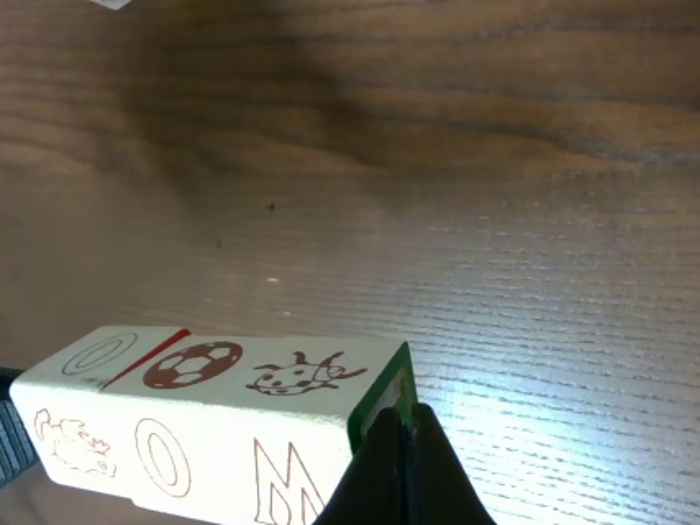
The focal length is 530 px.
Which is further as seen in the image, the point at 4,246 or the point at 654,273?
the point at 4,246

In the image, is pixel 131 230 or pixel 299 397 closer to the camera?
pixel 299 397

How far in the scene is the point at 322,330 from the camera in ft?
0.83

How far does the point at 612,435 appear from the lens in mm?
194

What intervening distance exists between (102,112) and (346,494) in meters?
0.30

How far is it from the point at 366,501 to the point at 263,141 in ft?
0.71

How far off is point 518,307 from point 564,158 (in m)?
0.06

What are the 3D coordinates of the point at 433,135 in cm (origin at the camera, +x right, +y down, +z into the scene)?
(3.5, -5.3, 21.8)

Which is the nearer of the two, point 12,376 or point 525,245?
point 12,376

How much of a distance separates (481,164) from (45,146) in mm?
273

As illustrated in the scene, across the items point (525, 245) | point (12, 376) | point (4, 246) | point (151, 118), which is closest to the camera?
point (12, 376)

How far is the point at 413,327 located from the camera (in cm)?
22.9

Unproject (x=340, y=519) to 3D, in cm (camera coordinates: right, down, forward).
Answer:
(-0.1, 2.9, 6.1)

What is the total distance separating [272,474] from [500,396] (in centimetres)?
13.7

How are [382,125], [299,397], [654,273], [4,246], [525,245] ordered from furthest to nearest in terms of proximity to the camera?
[4,246], [382,125], [525,245], [654,273], [299,397]

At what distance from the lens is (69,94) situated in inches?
12.71

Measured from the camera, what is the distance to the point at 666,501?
0.19 meters

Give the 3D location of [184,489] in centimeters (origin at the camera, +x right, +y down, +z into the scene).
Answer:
(-3.4, 4.7, 11.2)

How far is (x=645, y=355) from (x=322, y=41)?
0.19 m

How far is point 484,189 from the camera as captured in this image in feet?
0.69

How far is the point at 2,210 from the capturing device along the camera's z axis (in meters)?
0.36

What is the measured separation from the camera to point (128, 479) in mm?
120

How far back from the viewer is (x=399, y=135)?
0.23m
